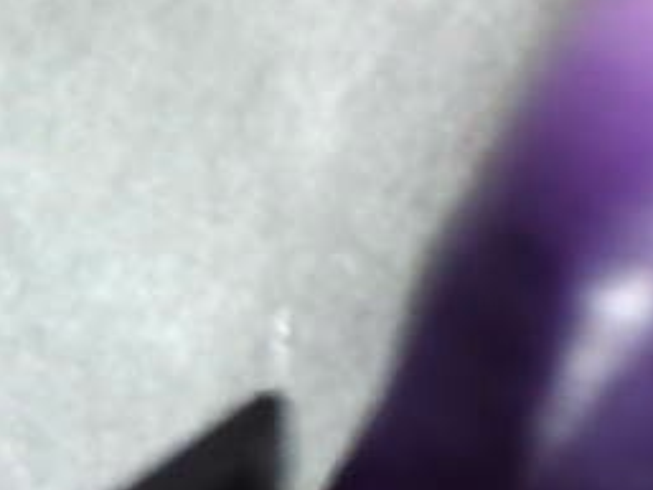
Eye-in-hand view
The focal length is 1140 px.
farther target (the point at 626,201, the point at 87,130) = the point at 87,130
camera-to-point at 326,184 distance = 5.6 inches
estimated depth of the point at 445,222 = 5.4 inches
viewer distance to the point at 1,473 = 7.0 inches
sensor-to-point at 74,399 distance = 6.6 inches
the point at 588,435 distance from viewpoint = 3.7 inches
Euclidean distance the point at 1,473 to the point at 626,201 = 4.5 inches
